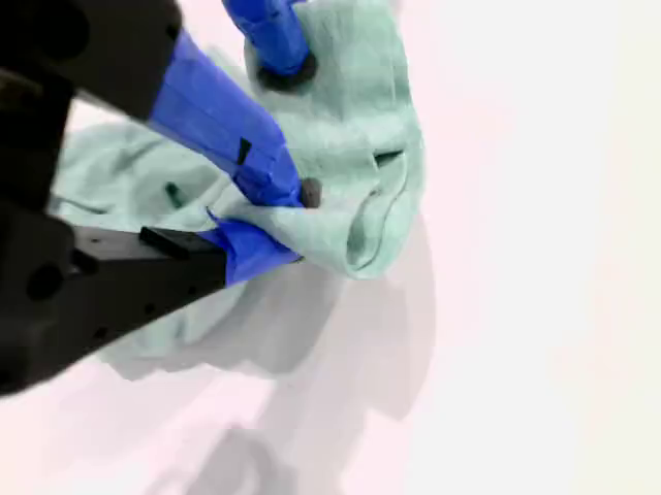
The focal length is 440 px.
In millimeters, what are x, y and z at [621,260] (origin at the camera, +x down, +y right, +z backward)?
(8, 92, -157)

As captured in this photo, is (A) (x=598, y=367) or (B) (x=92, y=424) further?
(B) (x=92, y=424)

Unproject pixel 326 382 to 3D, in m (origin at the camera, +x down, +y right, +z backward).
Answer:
(0.064, -0.011, -0.182)

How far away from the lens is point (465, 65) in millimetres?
215

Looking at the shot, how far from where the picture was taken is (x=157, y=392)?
0.211 meters

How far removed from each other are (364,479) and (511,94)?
18.2 centimetres

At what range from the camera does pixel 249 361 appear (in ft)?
0.653

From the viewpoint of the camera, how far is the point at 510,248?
0.173 m

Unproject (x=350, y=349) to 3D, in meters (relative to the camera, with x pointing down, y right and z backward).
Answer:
(0.050, -0.001, -0.184)

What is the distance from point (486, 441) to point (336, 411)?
57 millimetres

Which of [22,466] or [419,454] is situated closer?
[419,454]

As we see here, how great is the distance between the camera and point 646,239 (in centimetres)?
15.6

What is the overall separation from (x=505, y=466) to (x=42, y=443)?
219mm

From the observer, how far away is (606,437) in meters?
0.141

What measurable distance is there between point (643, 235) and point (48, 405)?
0.283 m

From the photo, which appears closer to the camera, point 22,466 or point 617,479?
point 617,479

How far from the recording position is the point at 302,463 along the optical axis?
17.3 cm

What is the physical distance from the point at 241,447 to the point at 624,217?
6.97 inches

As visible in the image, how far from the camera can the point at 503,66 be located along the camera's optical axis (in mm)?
206

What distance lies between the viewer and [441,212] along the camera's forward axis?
0.191 m

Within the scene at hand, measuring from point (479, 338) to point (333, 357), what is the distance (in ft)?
0.198
